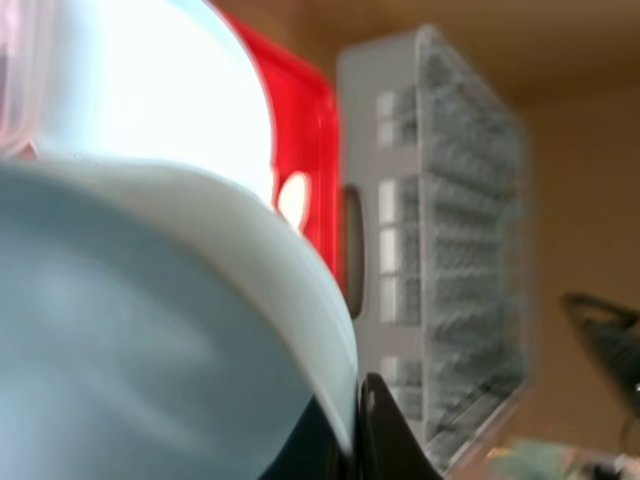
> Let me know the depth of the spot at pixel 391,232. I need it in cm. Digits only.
46.1
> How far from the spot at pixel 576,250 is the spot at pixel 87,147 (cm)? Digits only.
91.5
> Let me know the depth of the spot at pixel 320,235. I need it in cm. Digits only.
45.4
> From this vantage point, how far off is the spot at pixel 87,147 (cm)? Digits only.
27.2
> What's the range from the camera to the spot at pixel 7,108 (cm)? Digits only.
23.8
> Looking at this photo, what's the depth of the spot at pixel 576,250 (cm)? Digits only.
87.3
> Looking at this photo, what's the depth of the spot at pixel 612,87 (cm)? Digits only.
83.0
